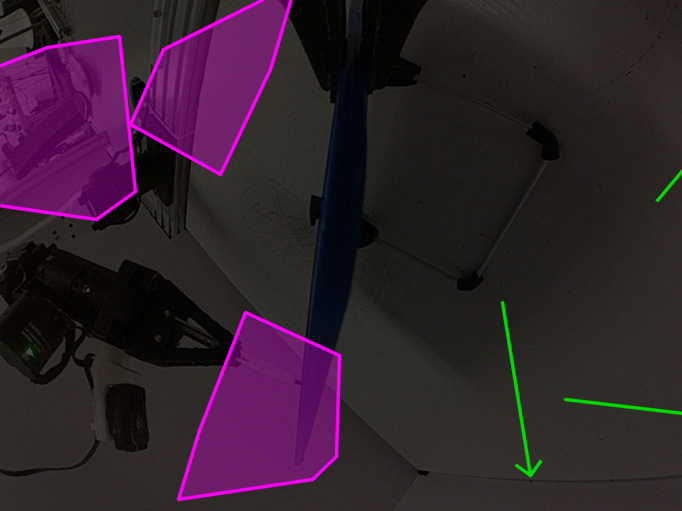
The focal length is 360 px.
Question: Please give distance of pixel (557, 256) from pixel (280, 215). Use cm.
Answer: I'd say 31.0 centimetres.

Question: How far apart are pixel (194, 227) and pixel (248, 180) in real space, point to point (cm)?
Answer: The distance is about 27.7 centimetres.

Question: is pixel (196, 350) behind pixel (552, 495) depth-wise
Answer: no

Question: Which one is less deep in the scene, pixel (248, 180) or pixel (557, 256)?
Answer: Pixel (557, 256) is in front.

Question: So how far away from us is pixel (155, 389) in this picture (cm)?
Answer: About 56.7 centimetres.

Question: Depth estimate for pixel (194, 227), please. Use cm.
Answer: 64.5 centimetres.

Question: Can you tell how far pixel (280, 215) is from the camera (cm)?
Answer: It's roughly 43.0 centimetres from the lens.

